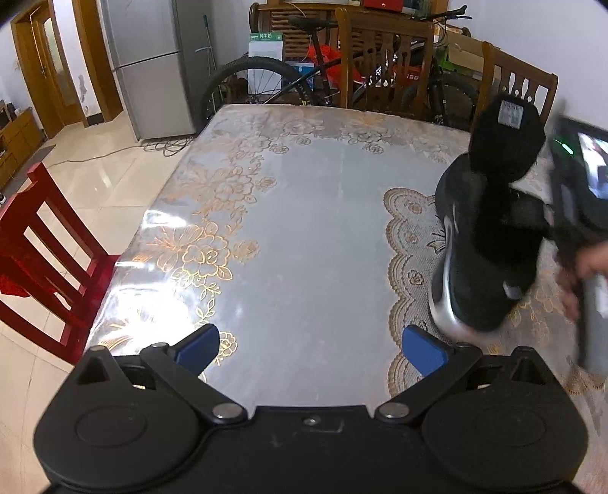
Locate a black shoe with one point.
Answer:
(490, 243)

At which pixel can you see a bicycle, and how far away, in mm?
(266, 80), 1353 mm

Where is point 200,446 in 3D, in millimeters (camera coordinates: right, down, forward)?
(-23, 39, 47)

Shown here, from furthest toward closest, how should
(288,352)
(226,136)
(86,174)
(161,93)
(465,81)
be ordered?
(86,174)
(161,93)
(465,81)
(226,136)
(288,352)

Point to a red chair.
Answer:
(38, 243)

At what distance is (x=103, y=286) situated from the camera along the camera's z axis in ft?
2.154

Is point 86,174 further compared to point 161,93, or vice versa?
point 86,174

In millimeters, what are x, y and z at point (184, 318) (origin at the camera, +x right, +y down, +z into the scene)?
(-129, 60, 265)

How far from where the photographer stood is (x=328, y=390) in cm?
23.2

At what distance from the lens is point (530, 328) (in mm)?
262

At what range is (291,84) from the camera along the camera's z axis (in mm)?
1168

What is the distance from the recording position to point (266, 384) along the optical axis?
23.4cm

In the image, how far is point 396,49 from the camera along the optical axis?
2.823 ft

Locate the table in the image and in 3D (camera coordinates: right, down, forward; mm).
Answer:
[304,228], at (-8, -37, 336)

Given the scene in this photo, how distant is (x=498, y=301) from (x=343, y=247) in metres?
0.178

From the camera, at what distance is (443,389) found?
0.217ft

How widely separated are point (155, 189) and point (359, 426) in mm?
1737

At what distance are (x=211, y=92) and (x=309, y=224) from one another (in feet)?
4.261

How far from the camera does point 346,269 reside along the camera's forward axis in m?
0.305

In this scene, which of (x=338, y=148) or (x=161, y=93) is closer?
(x=338, y=148)

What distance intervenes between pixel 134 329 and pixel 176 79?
1724mm
